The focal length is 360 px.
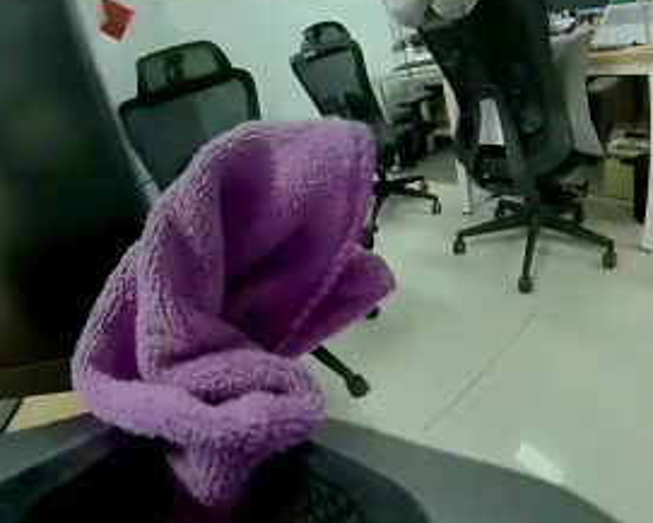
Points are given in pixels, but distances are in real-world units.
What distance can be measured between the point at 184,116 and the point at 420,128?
131.1cm

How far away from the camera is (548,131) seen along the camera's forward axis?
3.544 ft

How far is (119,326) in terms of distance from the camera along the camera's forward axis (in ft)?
0.28

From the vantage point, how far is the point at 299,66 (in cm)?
168.4

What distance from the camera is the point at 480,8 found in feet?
3.07

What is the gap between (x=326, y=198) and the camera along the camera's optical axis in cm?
10.0

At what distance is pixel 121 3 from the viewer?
100.2cm

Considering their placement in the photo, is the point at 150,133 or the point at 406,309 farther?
the point at 406,309

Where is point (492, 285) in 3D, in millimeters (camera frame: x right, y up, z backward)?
(603, -91, -1342)

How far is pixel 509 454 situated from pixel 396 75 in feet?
6.76

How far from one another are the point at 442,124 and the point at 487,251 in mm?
1504

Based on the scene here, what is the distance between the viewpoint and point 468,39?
102.5 centimetres

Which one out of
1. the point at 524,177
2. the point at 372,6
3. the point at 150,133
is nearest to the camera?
the point at 150,133

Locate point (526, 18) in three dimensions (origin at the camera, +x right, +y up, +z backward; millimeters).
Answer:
(609, 653, -897)

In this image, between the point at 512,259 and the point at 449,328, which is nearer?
the point at 449,328

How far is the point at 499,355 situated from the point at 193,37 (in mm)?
1834

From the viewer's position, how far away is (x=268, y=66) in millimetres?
1825

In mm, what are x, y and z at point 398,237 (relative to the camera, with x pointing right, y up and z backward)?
(345, 112, -1779)

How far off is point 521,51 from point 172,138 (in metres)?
1.10

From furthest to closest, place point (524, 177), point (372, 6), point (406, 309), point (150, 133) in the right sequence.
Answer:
point (372, 6)
point (406, 309)
point (524, 177)
point (150, 133)

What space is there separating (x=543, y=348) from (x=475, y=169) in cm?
61.4

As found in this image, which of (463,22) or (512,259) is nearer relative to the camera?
(463,22)

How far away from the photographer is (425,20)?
1.03 metres
